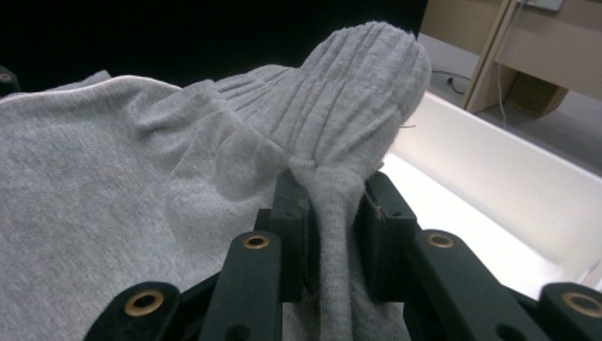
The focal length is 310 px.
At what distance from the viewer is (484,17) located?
1.501m

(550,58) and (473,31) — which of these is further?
(473,31)

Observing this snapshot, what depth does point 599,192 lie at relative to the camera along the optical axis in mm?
268

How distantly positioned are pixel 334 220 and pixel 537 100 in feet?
7.193

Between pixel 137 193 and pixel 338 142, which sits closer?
pixel 338 142

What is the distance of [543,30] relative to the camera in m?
1.356

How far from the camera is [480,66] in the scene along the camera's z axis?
1.600m

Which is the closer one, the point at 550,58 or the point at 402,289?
the point at 402,289

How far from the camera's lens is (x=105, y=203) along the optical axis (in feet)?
0.497

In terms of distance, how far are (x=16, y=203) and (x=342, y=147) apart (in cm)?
13.9

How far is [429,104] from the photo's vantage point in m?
0.378

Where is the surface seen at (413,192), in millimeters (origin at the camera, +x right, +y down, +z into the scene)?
(140, 27, 380)

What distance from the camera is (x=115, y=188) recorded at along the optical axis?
0.159 metres

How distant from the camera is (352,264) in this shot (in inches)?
3.36

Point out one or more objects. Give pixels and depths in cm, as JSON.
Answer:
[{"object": "grey shorts", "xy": [142, 185], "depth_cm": 16.5}]

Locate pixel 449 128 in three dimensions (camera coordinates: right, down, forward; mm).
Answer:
(177, -50, 366)

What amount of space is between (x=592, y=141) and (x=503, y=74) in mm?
589
